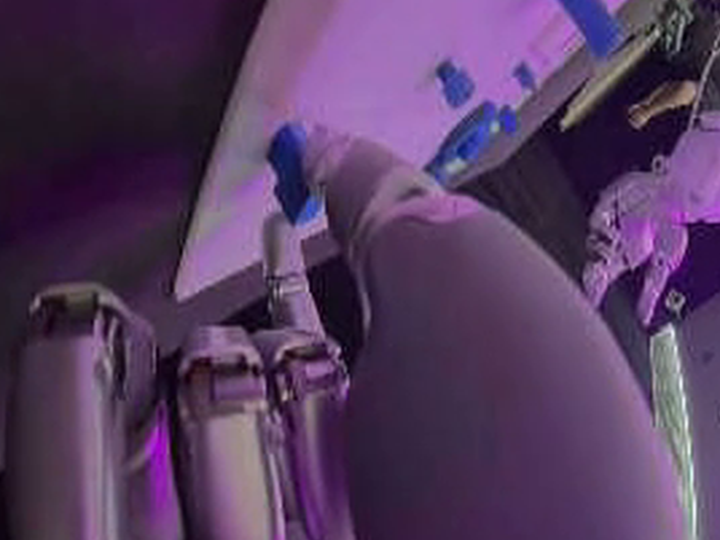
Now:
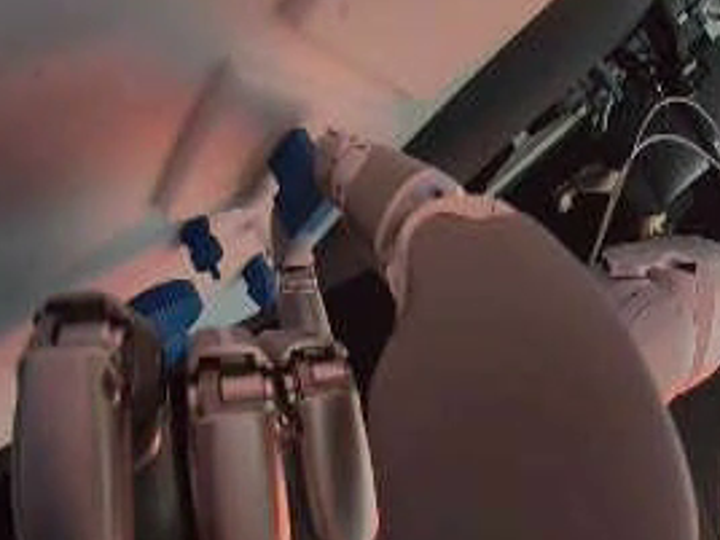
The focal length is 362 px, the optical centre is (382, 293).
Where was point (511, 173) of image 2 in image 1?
[589, 97]
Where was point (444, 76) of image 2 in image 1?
[616, 4]
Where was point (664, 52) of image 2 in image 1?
out of view
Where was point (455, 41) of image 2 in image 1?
out of view
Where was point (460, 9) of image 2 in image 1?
out of view
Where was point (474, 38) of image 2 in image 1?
out of view
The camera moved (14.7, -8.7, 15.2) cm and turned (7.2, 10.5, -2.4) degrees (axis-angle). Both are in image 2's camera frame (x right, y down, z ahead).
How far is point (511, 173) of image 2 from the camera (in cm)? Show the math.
Match in image 1: (589, 97)
Lens distortion: too large to triangulate
Depth by eye ≈ 147.4 cm
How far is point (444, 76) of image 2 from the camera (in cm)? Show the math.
Match in image 1: (616, 4)
Lens distortion: too large to triangulate
Depth by eye ≈ 17.1 cm
